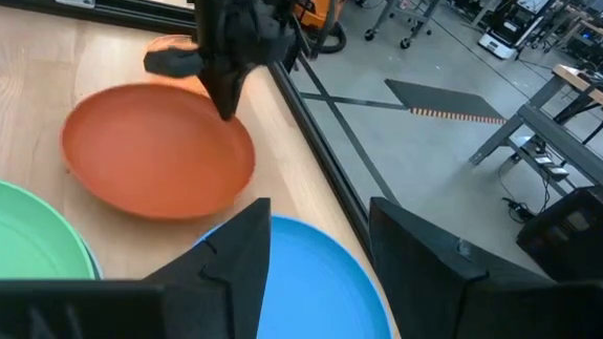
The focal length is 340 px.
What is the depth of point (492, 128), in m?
2.90
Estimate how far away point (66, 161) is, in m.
0.29
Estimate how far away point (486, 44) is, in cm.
477.0
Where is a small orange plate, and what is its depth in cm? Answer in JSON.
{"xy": [156, 155], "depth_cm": 37.2}
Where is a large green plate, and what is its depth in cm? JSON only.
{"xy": [15, 240], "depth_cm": 25.3}
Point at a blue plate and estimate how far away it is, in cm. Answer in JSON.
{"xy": [322, 303], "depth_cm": 31.8}
